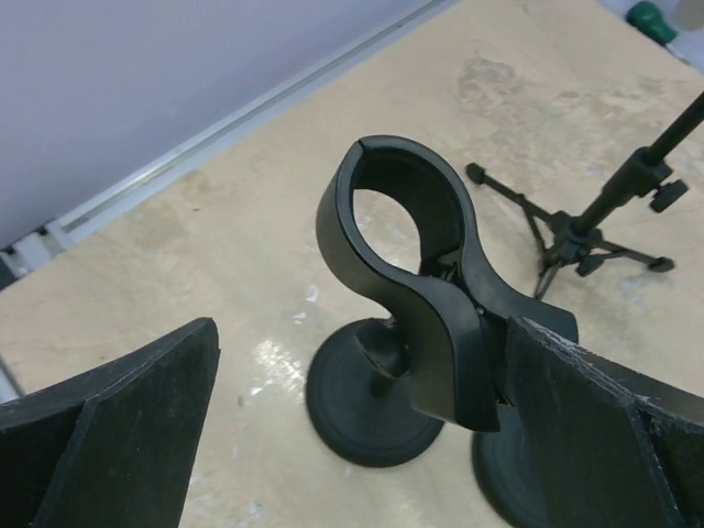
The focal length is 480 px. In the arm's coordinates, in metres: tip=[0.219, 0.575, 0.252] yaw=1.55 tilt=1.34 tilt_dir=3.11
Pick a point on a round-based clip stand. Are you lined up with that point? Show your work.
Round-based clip stand: pixel (373, 402)
Going straight down, the gripper lands at: (345, 464)
Gap right in the picture ≈ 0.018 m
Gap up in the picture ≈ 0.039 m
Picture right, in the arm's axes = (cos(yaw), sin(yaw)) = (cos(1.55), sin(1.55)) = (0.021, 1.000)
Picture up, in the arm's axes = (-sin(yaw), cos(yaw)) = (-1.000, 0.021)
Move = gap right × picture right + gap up × picture up = 0.018 × (0.021, 1.000) + 0.039 × (-1.000, 0.021) = (-0.039, 0.019) m
Goal = tip + move = (0.219, 0.575) + (-0.039, 0.019) = (0.180, 0.594) m
Distance to move = √((-0.039)² + 0.019²) = 0.043 m
Lined up (within 0.02 m)? 0.043 ≥ 0.02, so no
